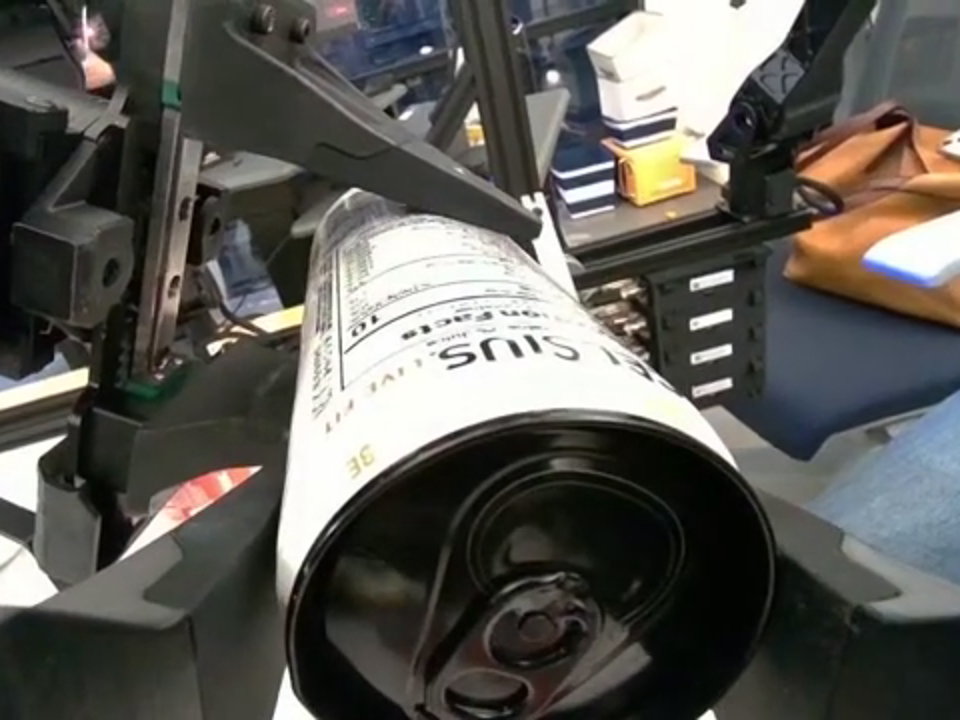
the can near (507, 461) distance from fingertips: 1.8 inches
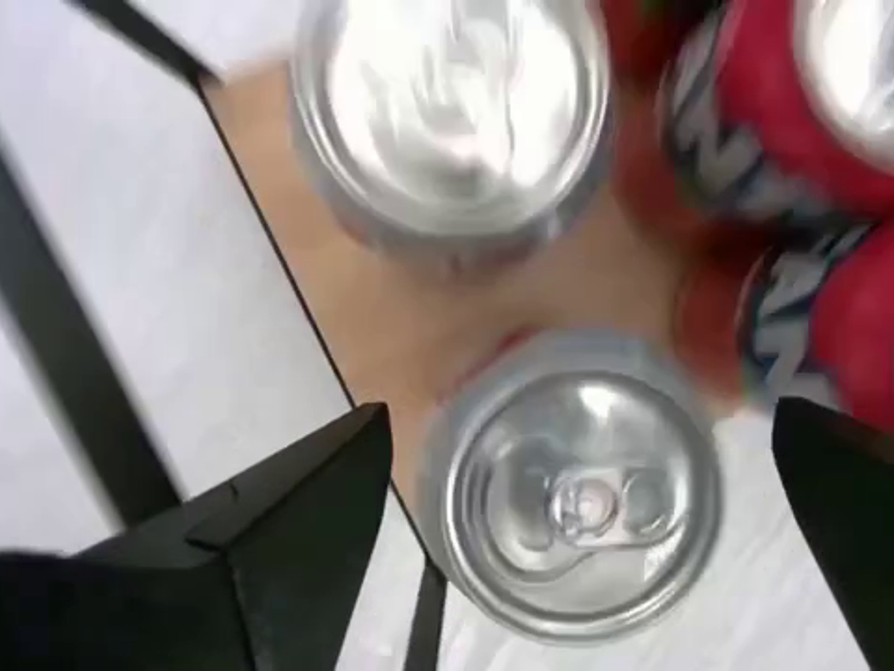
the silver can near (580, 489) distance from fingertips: 0.6 inches
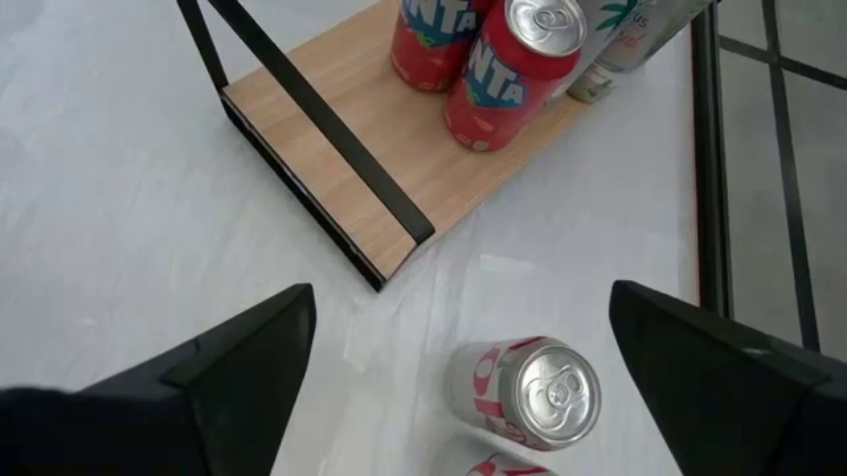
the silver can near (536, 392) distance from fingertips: 6.4 inches
